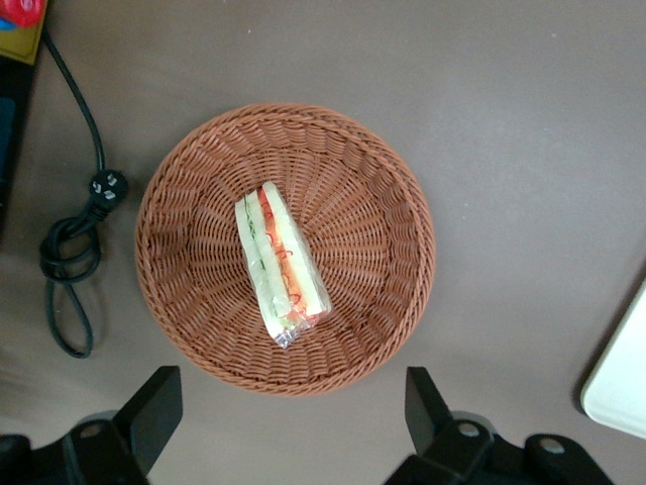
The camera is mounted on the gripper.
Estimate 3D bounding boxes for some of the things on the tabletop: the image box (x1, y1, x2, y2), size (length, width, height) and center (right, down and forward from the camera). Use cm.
- black power cord: [39, 29, 128, 359], [33.3, 9.7, 3.1], [-25.3, -4.0, 41.5] cm

